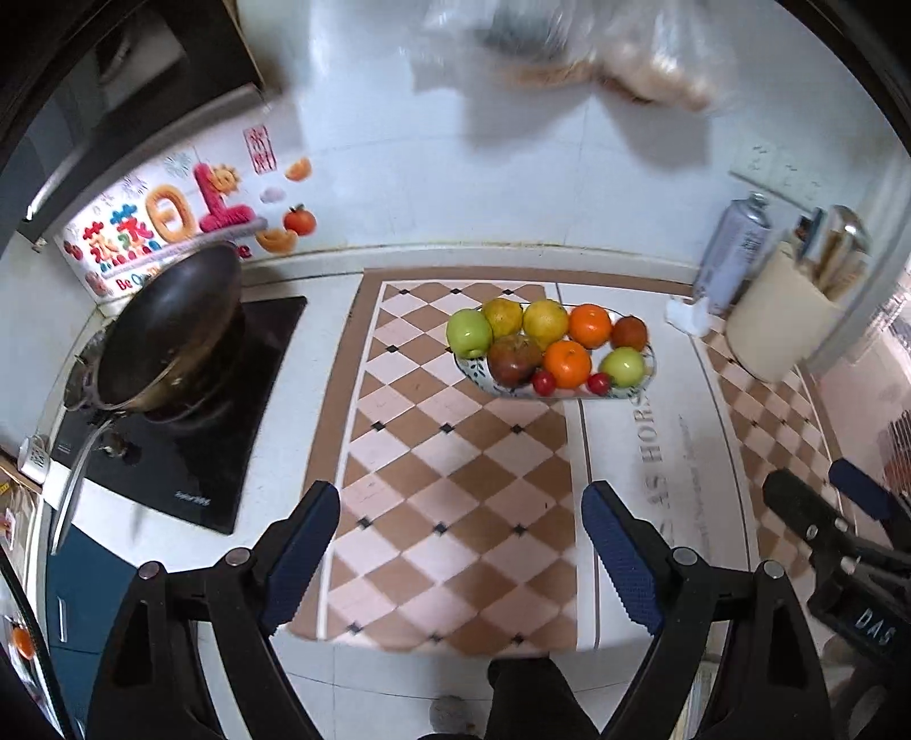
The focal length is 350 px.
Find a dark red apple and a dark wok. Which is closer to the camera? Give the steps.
Dark red apple: pixel (513, 360), depth: about 38.5 cm
Dark wok: pixel (170, 330), depth: about 42.4 cm
Compare the depths: 38.5 < 42.4
Answer: dark red apple
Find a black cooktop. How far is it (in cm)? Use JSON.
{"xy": [188, 455], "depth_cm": 38.1}
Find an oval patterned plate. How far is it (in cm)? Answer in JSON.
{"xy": [648, 373], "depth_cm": 41.2}
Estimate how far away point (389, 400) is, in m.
0.43
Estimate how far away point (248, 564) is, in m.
0.07
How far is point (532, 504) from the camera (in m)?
0.35
